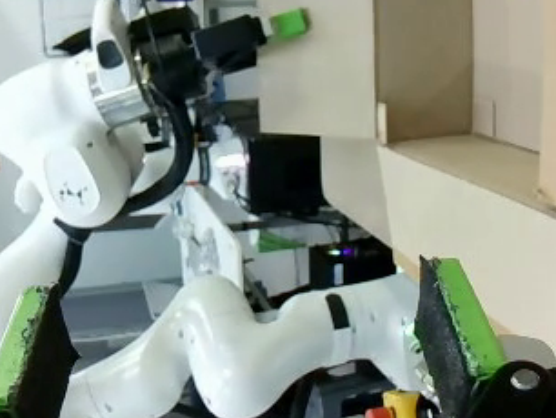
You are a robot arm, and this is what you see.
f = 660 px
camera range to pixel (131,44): 629 millimetres
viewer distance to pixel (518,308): 428 millimetres
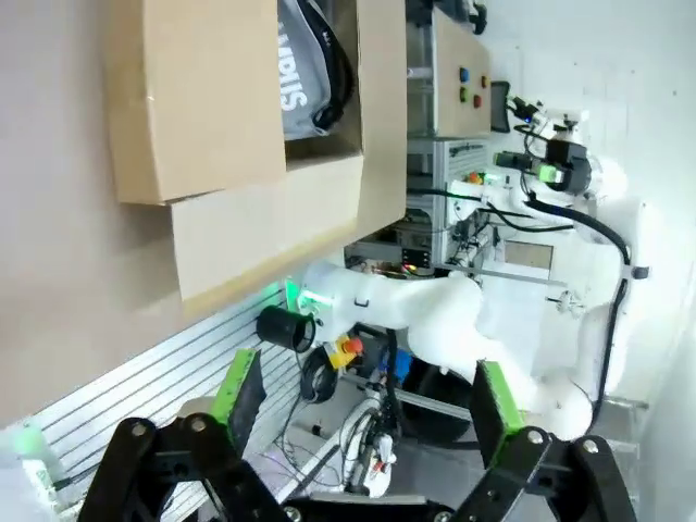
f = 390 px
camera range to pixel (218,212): 375 millimetres
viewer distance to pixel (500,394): 113 millimetres
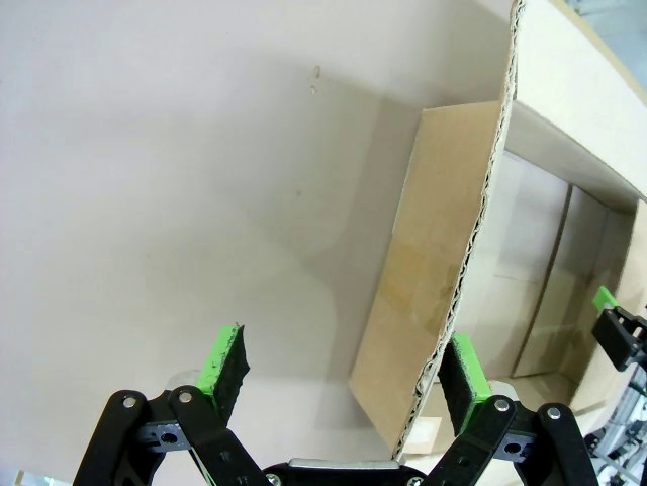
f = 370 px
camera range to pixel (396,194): 295 millimetres
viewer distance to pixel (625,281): 283 millimetres
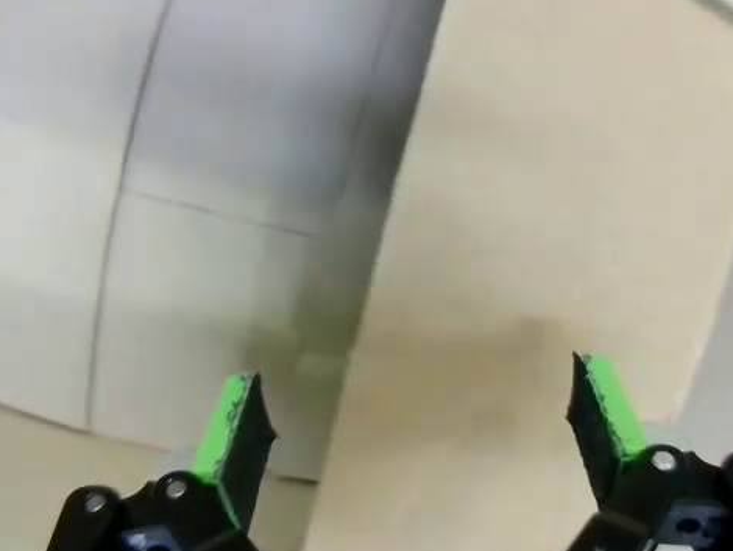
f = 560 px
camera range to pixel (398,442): 167 millimetres
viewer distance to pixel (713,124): 157 millimetres
